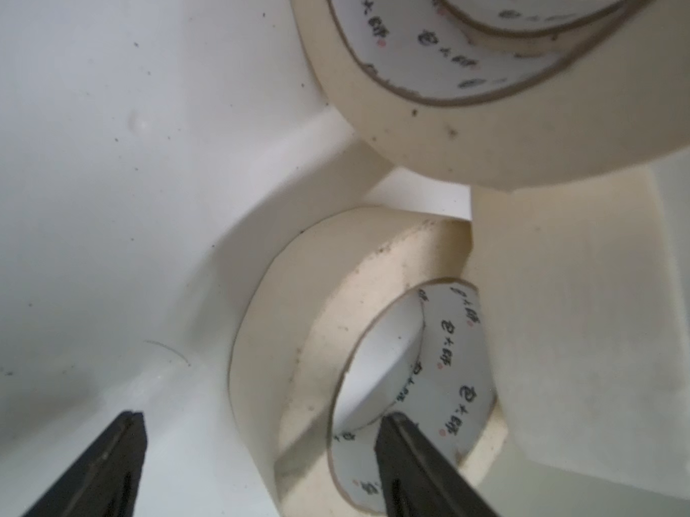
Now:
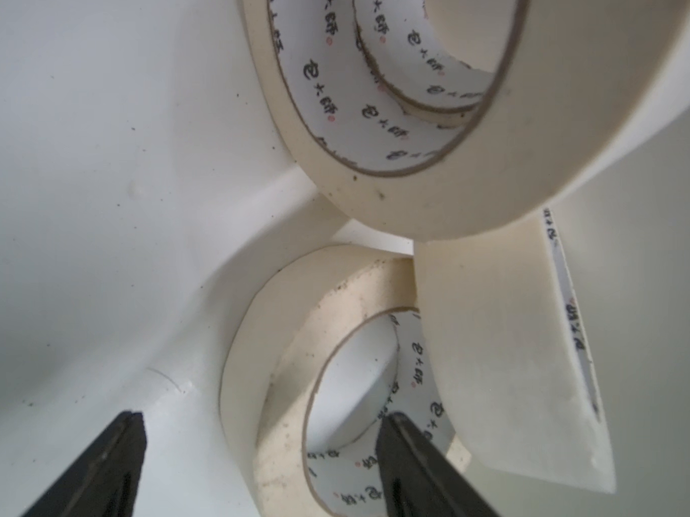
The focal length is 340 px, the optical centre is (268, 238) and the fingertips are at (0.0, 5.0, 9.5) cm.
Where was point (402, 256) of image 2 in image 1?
[451, 219]
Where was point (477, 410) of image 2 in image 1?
[541, 399]
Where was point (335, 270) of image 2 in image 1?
[373, 232]
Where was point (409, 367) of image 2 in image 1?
[435, 347]
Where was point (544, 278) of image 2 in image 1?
[655, 243]
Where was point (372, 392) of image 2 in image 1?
[393, 372]
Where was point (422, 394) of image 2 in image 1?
[450, 376]
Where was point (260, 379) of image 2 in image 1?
[283, 354]
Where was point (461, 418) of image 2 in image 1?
[517, 407]
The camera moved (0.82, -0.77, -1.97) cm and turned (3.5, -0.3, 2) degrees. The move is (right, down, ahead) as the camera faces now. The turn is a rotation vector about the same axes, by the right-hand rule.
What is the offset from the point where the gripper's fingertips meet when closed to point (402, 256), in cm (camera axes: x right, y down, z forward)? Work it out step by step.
Same point in image 1: (451, 219)
Lens distortion: small
With the camera's turn undone = (451, 219) rotated by (-3.5, 0.3, -2) degrees = (452, 233)
Parallax in x = 452 - 402 = 50 px
Pixels from centre = 452 - 268 = 184 px
Depth = (focal length * move right - pixels from centre * move ahead) / parallax = (340 * 0.82 - 184 * (-1.97)) / 50 = (278.8 - (-362.48)) / 50 = 641.28 / 50 = 12.8 cm
Right of the camera = (x - centre x) * depth / focal length = (402 - 268) * 12.8 / 340 = 5.0 cm
Down from the camera = (y - centre y) * depth / focal length = (256 - 238) * 12.8 / 340 = 0.7 cm
Offset = (right, down, depth) - fingertips = (5.0, 0.7, 12.8) - (0.0, 5.0, 9.5) = (5.0, -4.3, 3.3) cm
Would the fingertips close on that exact spot? no
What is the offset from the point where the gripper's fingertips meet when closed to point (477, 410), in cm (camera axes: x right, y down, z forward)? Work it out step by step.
Same point in image 1: (541, 399)
Lens distortion: small
With the camera's turn undone = (541, 399) rotated by (-3.5, 0.3, -2) degrees = (558, 416)
Parallax in x = 558 - 477 = 81 px
Pixels from centre = 558 - 268 = 290 px
Depth = (focal length * move right - pixels from centre * move ahead) / parallax = (340 * 0.82 - 290 * (-1.97)) / 81 = (278.8 - (-571.3)) / 81 = 850.1 / 81 = 10.5 cm
Right of the camera: about 6.5 cm
Down from the camera: about 5.0 cm
Offset = (right, down, depth) - fingertips = (6.5, 5.0, 10.5) - (0.0, 5.0, 9.5) = (6.5, 0.0, 1.0) cm
Would the fingertips close on that exact spot? no
